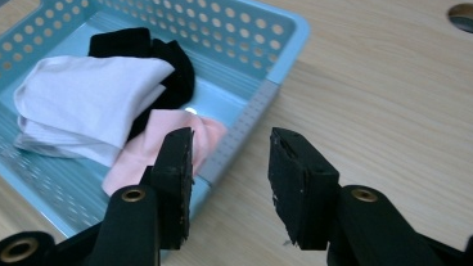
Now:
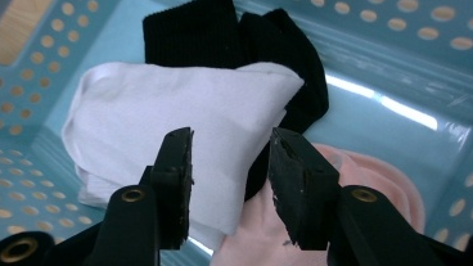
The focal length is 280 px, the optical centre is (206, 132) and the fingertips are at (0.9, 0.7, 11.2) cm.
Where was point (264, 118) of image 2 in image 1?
[149, 86]
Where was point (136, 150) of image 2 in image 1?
[69, 102]
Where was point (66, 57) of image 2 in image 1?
[28, 53]
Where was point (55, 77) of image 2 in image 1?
[16, 64]
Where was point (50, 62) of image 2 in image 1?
[16, 52]
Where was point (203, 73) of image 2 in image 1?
[119, 59]
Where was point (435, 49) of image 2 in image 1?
[247, 67]
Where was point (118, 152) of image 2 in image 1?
[55, 105]
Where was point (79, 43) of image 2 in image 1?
[40, 46]
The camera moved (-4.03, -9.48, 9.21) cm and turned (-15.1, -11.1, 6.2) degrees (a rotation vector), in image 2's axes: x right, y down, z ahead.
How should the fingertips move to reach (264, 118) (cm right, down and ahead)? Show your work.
Same point in image 1: (149, 86)
Lens distortion: small
With the camera's turn undone = (149, 86) rotated by (15.1, 11.1, -6.2) degrees = (193, 11)
Disparity in y = 11 - 118 = -107 px
Pixels from centre = 11 - 132 = -121 px
Depth = (focal length · move down - pixels from centre · move ahead) / disparity = (280 · (-9.48) - (-121) · 9.21) / (-107) = (-2654.4 - (-1114.41)) / (-107) = -1539.99 / (-107) = 14.4 cm
Right of the camera = (x - centre x) · depth / focal length = (264 - 206) · 14.4 / 280 = 3.0 cm
Down from the camera = (y - centre y) · depth / focal length = (118 - 132) · 14.4 / 280 = -0.7 cm
From the fingertips = (right, down, depth) - fingertips = (3.0, -0.7, 14.4) - (0.9, 0.7, 11.2) = (2.1, -1.4, 3.2) cm
Between the fingers? no
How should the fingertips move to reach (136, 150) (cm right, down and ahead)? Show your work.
Same point in image 1: (69, 102)
Lens distortion: small
With the camera's turn undone = (69, 102) rotated by (15.1, 11.1, -6.2) degrees = (119, 41)
Disparity in y = 41 - 150 = -109 px
Pixels from centre = 41 - 132 = -91 px
Depth = (focal length · move down - pixels from centre · move ahead) / disparity = (280 · (-9.48) - (-91) · 9.21) / (-109) = (-2654.4 - (-838.11)) / (-109) = -1816.29 / (-109) = 16.7 cm
Right of the camera = (x - centre x) · depth / focal length = (136 - 206) · 16.7 / 280 = -4.2 cm
Down from the camera = (y - centre y) · depth / focal length = (150 - 132) · 16.7 / 280 = 1.1 cm
From the fingertips = (right, down, depth) - fingertips = (-4.2, 1.1, 16.7) - (0.9, 0.7, 11.2) = (-5.1, 0.4, 5.5) cm
Between the fingers? no
